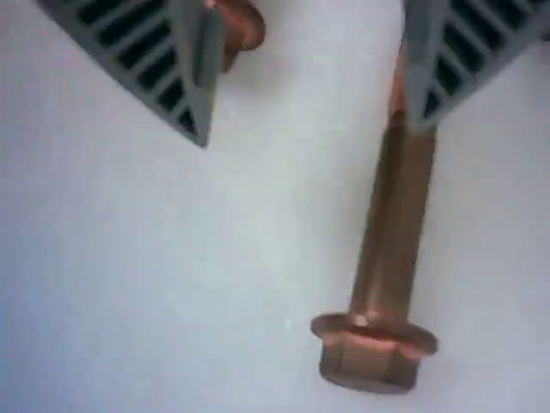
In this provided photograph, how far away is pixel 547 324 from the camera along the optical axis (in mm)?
47

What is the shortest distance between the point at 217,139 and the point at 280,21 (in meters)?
0.020

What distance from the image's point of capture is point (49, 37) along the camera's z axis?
0.191 ft

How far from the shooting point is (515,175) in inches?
2.01

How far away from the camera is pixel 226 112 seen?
0.055 metres

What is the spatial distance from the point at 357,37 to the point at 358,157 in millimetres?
18

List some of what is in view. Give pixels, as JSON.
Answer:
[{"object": "copper bolt", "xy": [392, 257]}]

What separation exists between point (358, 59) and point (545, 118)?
0.026 m

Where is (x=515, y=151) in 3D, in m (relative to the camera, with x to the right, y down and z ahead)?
(0.033, -0.007, 0.052)

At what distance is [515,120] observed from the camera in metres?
0.052

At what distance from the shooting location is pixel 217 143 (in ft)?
0.179

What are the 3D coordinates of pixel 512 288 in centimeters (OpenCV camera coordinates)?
(3.0, 1.1, 4.8)

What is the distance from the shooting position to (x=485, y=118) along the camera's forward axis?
0.052 metres

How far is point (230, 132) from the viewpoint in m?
0.055
